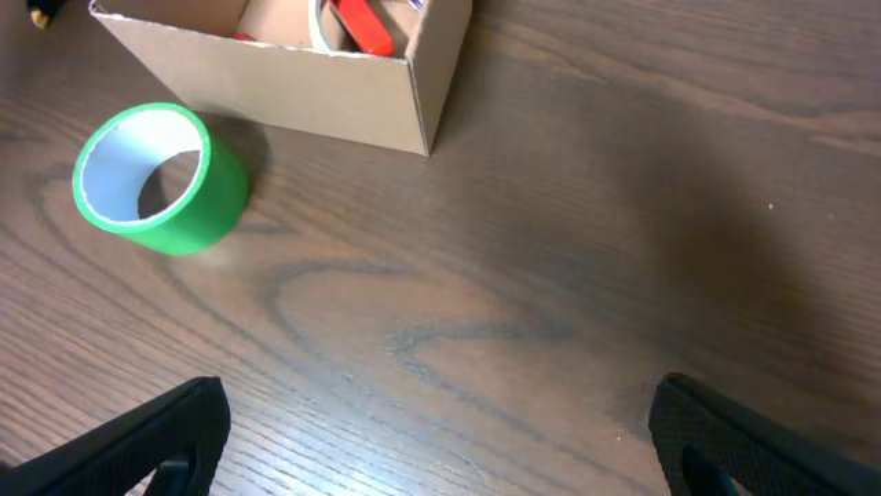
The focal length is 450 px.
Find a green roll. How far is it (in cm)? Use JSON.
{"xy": [157, 131], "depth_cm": 30.3}
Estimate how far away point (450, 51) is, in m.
0.308
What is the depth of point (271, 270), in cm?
29.7
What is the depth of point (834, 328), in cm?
26.0
